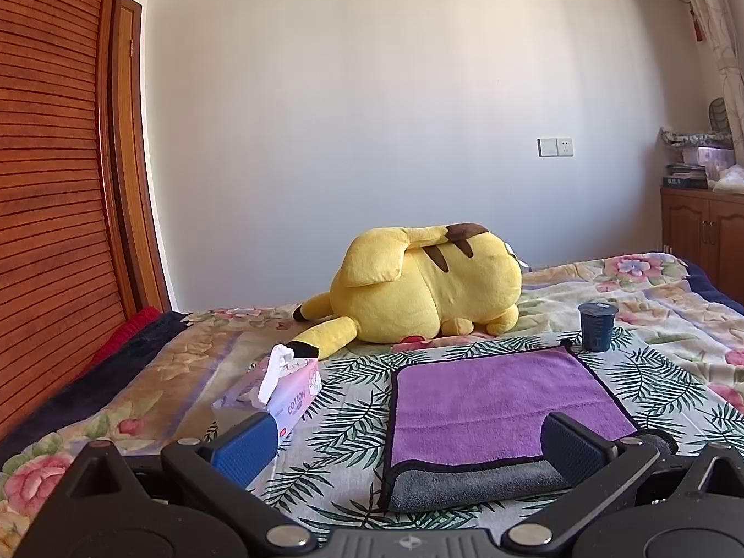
Prompt: If the dark blue cup and the yellow plush toy were packed in a box in reverse order from how the photo shows them, which side would the yellow plush toy be on, left or right?
Response: right

Prompt: In a frame centered on the grey underside with image x pointing right, is the x coordinate of the dark blue cup positive or negative?
Response: positive

Prompt: Suppose a gap were cut just big enough for the yellow plush toy to drop through. Could the dark blue cup be dropped through it?
Response: yes

Prompt: Splitting the image down the middle, would the left piece hold more or less of the purple towel @ (x=496, y=408) than the right piece?
Response: less

Prompt: Starting at the camera, which would the arm touch after the shorter straight move, the grey underside or the dark blue cup?
Response: the grey underside

